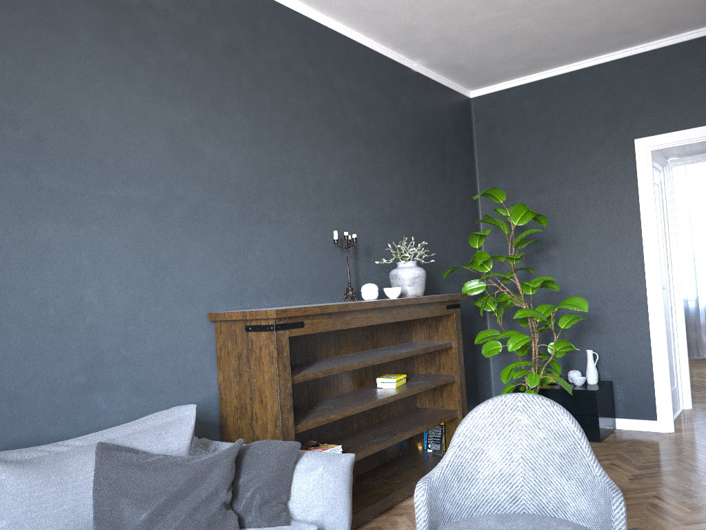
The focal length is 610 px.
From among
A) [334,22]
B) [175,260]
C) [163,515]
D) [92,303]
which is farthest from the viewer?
[334,22]

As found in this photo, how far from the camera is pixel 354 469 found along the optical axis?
377cm

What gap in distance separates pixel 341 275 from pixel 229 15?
1627 mm

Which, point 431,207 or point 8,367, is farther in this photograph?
point 431,207

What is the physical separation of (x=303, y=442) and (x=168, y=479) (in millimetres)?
1447

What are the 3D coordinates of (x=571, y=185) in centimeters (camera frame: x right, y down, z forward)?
(183, -74, 511)

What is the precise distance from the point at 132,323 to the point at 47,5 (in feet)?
4.36

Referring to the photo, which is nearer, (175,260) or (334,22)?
(175,260)

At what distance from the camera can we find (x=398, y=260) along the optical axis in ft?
14.5

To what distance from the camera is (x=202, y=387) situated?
2.93 metres

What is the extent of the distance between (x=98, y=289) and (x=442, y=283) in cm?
301

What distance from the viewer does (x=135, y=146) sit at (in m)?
2.73

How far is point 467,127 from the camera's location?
5.55 metres

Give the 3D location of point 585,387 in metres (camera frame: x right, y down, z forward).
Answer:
(1.77, 0.86, 4.66)

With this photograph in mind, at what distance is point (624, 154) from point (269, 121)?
2.99m

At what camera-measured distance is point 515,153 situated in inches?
213

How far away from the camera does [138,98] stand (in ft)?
9.07

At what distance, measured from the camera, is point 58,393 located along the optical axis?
7.79ft

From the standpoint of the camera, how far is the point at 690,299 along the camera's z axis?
866 centimetres

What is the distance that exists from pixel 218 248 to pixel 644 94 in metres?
3.63

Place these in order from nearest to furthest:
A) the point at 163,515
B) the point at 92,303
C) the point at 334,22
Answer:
the point at 163,515
the point at 92,303
the point at 334,22

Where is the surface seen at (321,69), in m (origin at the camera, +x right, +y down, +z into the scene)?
(-0.20, -1.30, 3.87)
